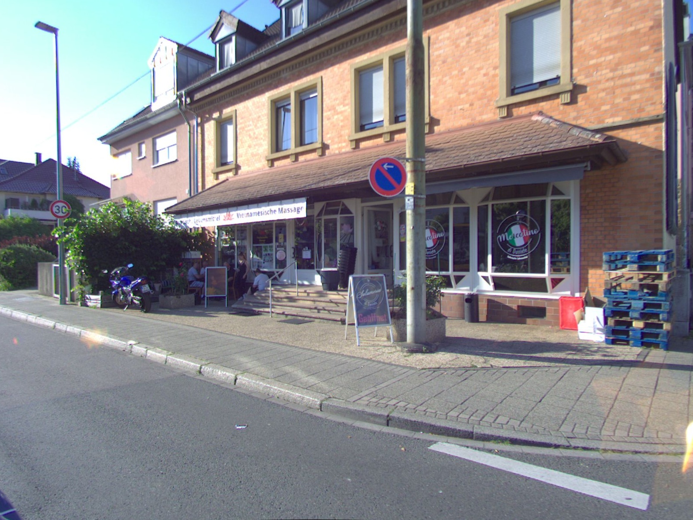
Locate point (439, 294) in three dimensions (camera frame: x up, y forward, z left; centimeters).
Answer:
(-49, 639, -134)

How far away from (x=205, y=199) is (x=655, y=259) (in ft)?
39.1

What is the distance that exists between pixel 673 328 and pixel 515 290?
2.87 meters

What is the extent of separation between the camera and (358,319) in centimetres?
805

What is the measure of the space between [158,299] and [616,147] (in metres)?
12.9

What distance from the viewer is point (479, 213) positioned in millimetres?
9819

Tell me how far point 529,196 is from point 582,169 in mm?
1469

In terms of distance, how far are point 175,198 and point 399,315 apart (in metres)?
13.7

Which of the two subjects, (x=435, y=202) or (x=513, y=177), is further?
(x=435, y=202)

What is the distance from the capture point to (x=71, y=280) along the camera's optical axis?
13.9 metres

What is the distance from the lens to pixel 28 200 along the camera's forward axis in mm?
37983

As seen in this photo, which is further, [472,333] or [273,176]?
[273,176]

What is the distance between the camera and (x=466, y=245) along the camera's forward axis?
33.0ft

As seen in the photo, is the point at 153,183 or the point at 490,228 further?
the point at 153,183

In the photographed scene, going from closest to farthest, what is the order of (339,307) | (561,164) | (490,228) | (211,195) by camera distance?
(561,164) → (490,228) → (339,307) → (211,195)

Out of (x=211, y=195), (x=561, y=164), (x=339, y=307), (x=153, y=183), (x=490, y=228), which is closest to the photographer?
(x=561, y=164)

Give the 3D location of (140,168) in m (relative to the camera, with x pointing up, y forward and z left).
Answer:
(4.15, 19.54, 9.62)

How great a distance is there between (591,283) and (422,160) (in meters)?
4.35

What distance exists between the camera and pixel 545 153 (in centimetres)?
742

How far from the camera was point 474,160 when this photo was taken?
8.12 meters

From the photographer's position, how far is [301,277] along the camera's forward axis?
517 inches

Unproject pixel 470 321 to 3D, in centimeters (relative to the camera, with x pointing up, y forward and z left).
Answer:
(-127, 935, -261)

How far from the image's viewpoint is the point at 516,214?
8.93m
